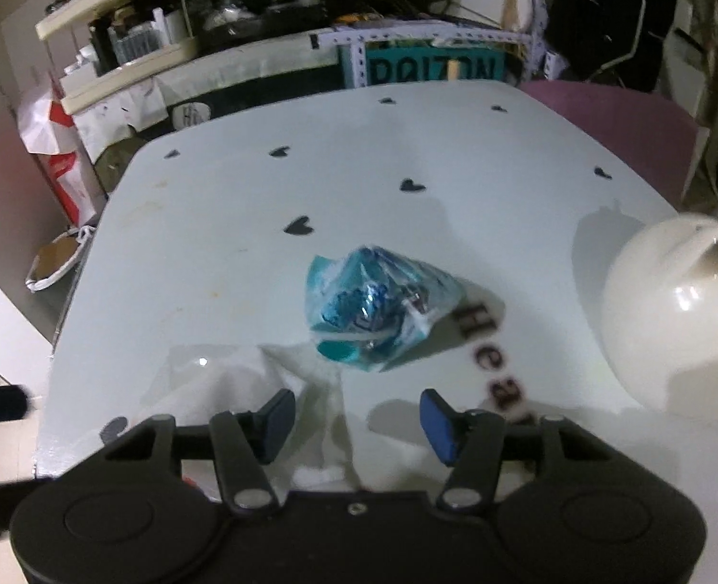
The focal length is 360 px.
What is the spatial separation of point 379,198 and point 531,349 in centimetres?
18.9

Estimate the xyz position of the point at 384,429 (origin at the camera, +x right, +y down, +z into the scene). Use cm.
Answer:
(1.4, 7.4, 18.2)

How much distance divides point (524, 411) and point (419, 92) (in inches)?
20.64

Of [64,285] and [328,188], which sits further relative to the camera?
[64,285]

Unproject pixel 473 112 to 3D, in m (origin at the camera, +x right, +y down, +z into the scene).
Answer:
(0.167, -0.265, 0.455)

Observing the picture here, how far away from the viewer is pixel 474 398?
0.19m

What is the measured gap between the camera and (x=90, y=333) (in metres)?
0.24

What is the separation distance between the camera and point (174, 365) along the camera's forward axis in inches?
8.52

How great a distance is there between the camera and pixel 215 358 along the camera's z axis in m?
0.22

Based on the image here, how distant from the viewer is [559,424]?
0.08 m

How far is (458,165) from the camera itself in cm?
35.3

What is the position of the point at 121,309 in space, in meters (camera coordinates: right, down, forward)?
(-0.203, 0.012, 0.254)

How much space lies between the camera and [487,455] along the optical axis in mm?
69

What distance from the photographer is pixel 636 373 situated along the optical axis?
16.5cm

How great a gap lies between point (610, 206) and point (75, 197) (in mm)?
1149

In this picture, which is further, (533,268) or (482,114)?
(482,114)

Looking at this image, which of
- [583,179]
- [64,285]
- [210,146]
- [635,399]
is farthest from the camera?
[64,285]

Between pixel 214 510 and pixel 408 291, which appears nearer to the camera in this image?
pixel 214 510

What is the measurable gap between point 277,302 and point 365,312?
0.09 meters

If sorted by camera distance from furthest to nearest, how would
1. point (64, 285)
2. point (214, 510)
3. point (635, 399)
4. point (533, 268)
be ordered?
point (64, 285) → point (533, 268) → point (635, 399) → point (214, 510)

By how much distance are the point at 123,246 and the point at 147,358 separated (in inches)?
6.48

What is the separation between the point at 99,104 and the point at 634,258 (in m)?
0.86

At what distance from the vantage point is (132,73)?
19.54 inches
